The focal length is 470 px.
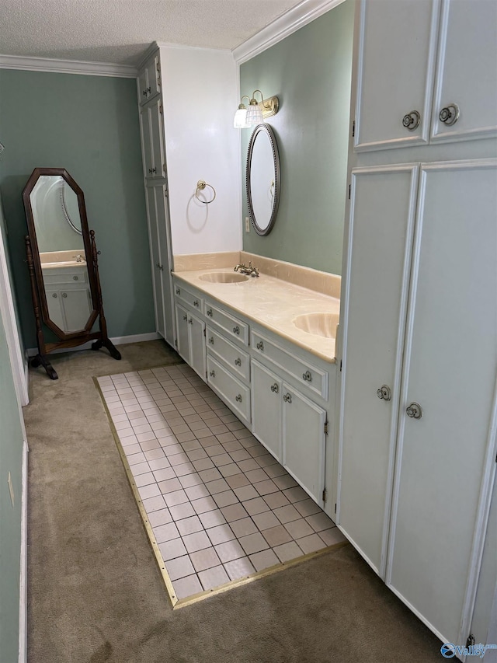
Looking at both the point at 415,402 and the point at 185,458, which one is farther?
the point at 185,458

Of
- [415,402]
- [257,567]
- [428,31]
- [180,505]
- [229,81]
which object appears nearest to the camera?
[428,31]

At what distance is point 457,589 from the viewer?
4.56 ft

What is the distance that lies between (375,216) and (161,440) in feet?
6.40

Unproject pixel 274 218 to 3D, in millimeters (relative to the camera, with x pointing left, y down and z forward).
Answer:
(-184, -801, 3336)

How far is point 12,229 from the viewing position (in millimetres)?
3941

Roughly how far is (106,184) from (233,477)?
2.94m

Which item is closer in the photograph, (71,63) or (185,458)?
(185,458)

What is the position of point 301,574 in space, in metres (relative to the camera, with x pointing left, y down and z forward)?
(-0.21, 0.96, 1.87)

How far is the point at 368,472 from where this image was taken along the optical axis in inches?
67.4

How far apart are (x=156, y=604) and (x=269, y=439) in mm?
983

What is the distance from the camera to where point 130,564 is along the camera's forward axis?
6.36 feet

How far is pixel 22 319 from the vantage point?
4121mm

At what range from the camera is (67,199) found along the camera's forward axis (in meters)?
3.91

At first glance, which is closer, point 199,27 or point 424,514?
point 424,514

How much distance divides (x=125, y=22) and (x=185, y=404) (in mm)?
2465

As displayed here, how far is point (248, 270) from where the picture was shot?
3.62m

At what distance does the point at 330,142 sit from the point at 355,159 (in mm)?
1184

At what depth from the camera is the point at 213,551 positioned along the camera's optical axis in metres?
1.99

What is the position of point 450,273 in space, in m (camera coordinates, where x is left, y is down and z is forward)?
(-0.54, -0.16, 1.27)

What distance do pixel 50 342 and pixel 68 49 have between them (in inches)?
93.5

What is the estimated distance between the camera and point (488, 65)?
109 centimetres

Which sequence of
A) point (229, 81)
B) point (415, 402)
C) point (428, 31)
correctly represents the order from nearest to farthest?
1. point (428, 31)
2. point (415, 402)
3. point (229, 81)
